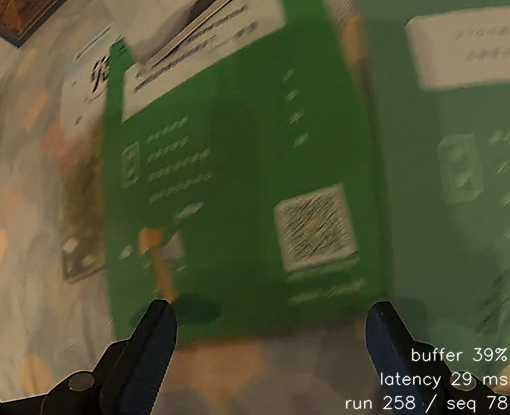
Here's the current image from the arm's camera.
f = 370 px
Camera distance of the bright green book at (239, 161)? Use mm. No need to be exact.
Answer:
The bright green book at (239, 161) lies at roughly 175 mm from the camera.
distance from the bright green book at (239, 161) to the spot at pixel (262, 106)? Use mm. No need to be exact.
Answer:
The vector from the bright green book at (239, 161) to the spot at pixel (262, 106) has a length of 29 mm.
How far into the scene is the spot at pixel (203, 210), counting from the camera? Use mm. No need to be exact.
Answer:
The picture puts the spot at pixel (203, 210) at a depth of 179 mm.
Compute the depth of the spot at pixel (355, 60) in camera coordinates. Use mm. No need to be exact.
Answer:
In this image, the depth of the spot at pixel (355, 60) is roughly 161 mm.
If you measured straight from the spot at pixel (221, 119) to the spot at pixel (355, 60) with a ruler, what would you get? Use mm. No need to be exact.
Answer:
distance from the spot at pixel (221, 119) to the spot at pixel (355, 60) is roughly 74 mm
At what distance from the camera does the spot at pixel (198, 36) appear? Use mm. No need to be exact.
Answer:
Relative to the camera, the spot at pixel (198, 36) sits at a depth of 211 mm.
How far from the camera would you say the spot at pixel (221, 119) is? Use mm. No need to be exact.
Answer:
The camera sees the spot at pixel (221, 119) at a depth of 186 mm.
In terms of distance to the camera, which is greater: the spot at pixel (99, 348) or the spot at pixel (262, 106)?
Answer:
Measured from the camera, the farther of the spot at pixel (99, 348) and the spot at pixel (262, 106) is the spot at pixel (99, 348).
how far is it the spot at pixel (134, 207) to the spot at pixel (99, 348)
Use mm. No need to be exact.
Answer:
The 3D distance between the spot at pixel (134, 207) and the spot at pixel (99, 348) comes to 92 mm.
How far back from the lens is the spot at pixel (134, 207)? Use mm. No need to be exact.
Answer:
The z-distance from the camera to the spot at pixel (134, 207) is 205 mm.
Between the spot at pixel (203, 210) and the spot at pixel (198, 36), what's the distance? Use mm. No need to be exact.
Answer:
Straight-line distance, the spot at pixel (203, 210) to the spot at pixel (198, 36): 113 mm.
